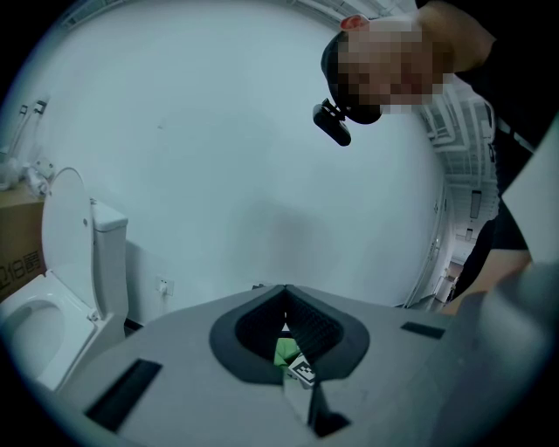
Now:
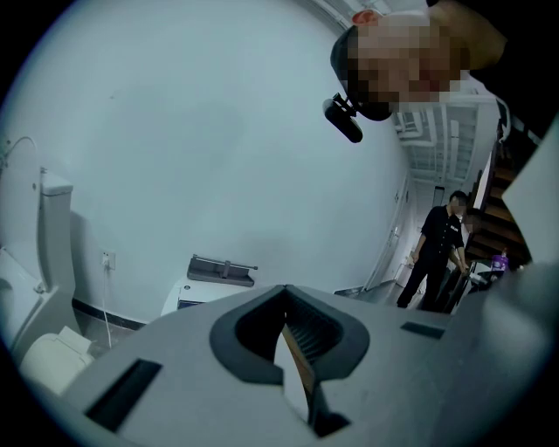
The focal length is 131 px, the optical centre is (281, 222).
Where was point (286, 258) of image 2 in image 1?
[337, 282]
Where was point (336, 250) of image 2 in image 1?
[382, 269]
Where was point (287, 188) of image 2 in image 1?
[342, 215]
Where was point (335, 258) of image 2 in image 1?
[380, 278]
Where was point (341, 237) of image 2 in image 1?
[387, 256]
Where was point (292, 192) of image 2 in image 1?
[345, 218]
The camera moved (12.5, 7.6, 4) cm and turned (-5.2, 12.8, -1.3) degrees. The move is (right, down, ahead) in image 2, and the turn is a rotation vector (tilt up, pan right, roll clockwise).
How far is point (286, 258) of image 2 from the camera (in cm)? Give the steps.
Same point in image 1: (337, 282)
Lens distortion: too large to triangulate
Depth: about 72.3 cm
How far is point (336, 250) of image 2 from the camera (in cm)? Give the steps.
Same point in image 1: (382, 269)
Lens distortion: too large to triangulate
Depth: about 96.2 cm
